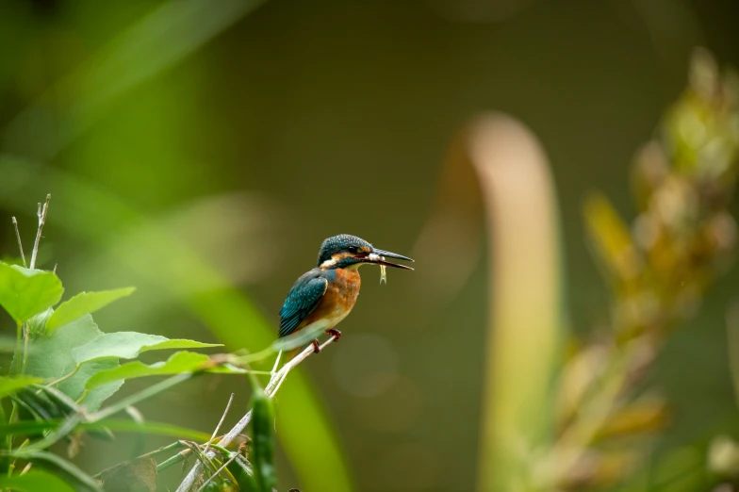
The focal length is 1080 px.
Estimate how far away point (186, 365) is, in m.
0.630
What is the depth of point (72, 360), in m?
0.685
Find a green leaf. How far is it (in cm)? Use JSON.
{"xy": [131, 346], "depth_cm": 66.5}
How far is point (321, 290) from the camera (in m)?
0.923
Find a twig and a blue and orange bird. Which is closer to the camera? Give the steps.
Twig: pixel (41, 228), depth ≈ 73.2 cm
Blue and orange bird: pixel (331, 287), depth ≈ 92.4 cm
Comparison: 73.2 < 92.4
Answer: twig
